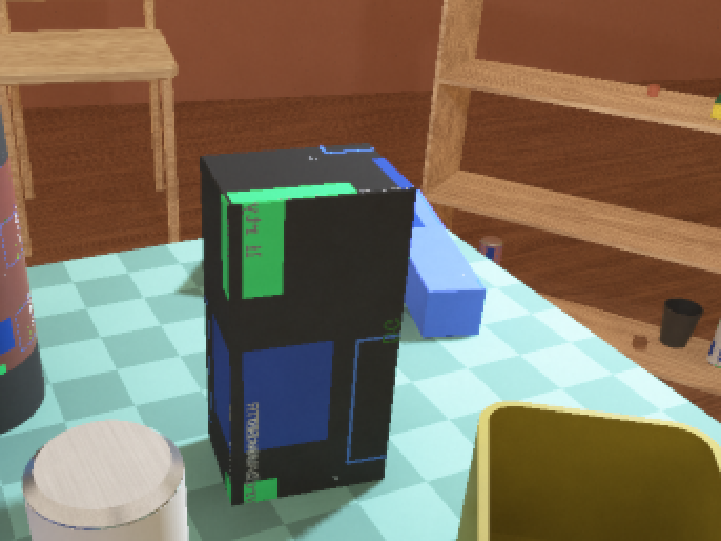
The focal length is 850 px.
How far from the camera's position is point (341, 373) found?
1.398 ft

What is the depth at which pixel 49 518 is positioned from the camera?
0.25 metres

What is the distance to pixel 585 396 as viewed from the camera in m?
0.56

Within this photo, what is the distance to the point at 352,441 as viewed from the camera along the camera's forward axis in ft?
1.47

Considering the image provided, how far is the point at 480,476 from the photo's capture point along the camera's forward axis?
35.4cm

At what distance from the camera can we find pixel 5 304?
1.494 feet

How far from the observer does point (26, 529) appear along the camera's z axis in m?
0.41

